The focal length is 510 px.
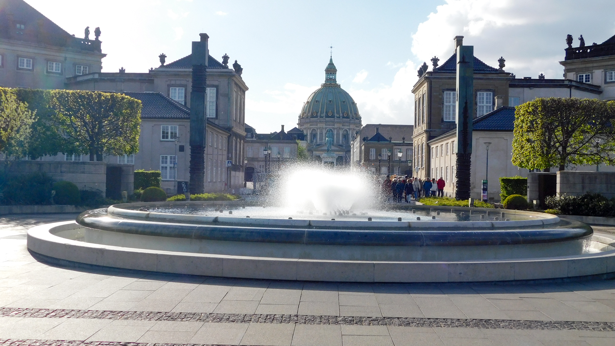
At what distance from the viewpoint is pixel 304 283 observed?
872 cm

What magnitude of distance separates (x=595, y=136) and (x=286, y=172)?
38321mm

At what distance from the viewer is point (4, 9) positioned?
66.7m

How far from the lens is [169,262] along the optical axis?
908cm

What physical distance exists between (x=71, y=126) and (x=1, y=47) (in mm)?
36024

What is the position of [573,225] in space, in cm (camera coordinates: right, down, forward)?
(618, 123, 1173)

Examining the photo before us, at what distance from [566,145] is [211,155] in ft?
108

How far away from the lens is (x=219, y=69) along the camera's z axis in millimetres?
60562

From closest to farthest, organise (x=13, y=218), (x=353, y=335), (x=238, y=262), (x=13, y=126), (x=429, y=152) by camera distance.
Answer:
(x=353, y=335) → (x=238, y=262) → (x=13, y=218) → (x=13, y=126) → (x=429, y=152)

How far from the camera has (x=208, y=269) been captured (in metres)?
8.91

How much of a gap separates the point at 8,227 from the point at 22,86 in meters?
54.7

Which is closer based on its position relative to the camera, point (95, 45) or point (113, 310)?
point (113, 310)

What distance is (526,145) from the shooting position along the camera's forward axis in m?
32.8

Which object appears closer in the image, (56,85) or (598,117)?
(598,117)

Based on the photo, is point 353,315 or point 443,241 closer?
point 353,315

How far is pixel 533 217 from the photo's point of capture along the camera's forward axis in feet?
49.3

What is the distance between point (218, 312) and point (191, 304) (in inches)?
22.6

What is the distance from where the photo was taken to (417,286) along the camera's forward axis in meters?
8.68

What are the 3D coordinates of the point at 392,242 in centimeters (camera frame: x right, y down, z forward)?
(158, 128, 938)

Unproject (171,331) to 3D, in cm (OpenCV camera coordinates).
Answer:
(-163, 191, 607)

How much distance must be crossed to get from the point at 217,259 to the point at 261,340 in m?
3.19

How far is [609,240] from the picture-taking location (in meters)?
12.4

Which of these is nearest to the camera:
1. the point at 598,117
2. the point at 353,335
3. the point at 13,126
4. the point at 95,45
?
the point at 353,335
